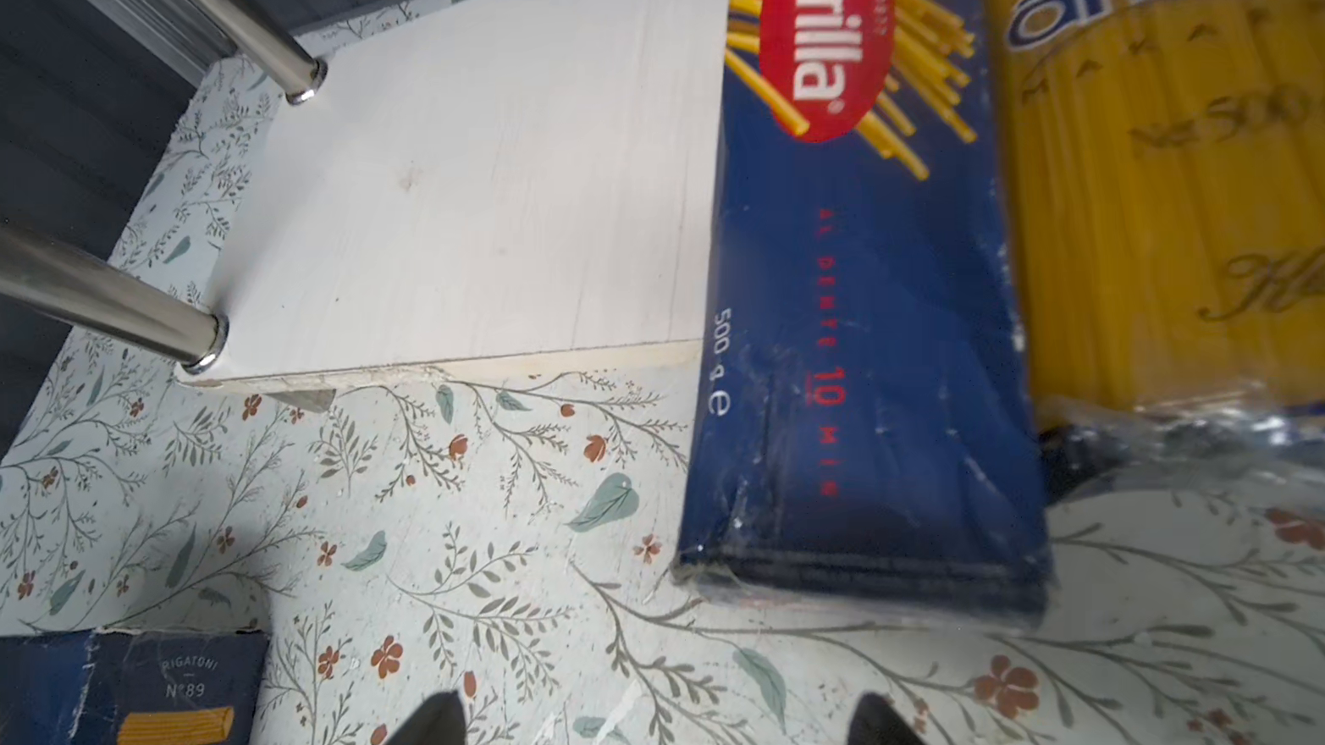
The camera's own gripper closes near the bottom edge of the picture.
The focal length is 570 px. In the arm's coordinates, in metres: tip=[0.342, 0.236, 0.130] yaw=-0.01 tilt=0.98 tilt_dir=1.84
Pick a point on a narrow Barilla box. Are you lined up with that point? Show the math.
Narrow Barilla box: pixel (857, 258)
Where the gripper would land if lowered straight down: (778, 713)
Offset right in the picture ~ 0.045 m
Offset up in the picture ~ 0.081 m
Picture right, in the arm's axes = (cos(yaw), sin(yaw)) = (cos(-0.01), sin(-0.01)) = (1.000, -0.010)
Picture up, in the arm's axes = (-sin(yaw), cos(yaw)) = (0.010, 1.000)
Move = offset right * picture right + offset up * picture up = 0.045 * (1.000, -0.010) + 0.081 * (0.010, 1.000) = (0.046, 0.081) m
Target = tip + move = (0.342, 0.236) + (0.046, 0.081) = (0.388, 0.317) m
Length of the move = sqrt(0.046**2 + 0.081**2) = 0.093 m
Lined up (within 0.02 m)? 0.093 >= 0.02, so no
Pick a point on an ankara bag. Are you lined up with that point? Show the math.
Ankara bag: pixel (1236, 169)
Where the gripper would land if lowered straight down: (778, 713)
Offset right in the picture ~ 0.117 m
Offset up in the picture ~ 0.090 m
Picture right, in the arm's axes = (cos(yaw), sin(yaw)) = (cos(-0.01), sin(-0.01)) = (1.000, -0.010)
Picture up, in the arm's axes = (-sin(yaw), cos(yaw)) = (0.010, 1.000)
Move = offset right * picture right + offset up * picture up = 0.117 * (1.000, -0.010) + 0.090 * (0.010, 1.000) = (0.118, 0.089) m
Target = tip + move = (0.342, 0.236) + (0.118, 0.089) = (0.460, 0.325) m
Length of the move = sqrt(0.118**2 + 0.089**2) = 0.148 m
Lined up (within 0.02 m)? 0.148 >= 0.02, so no
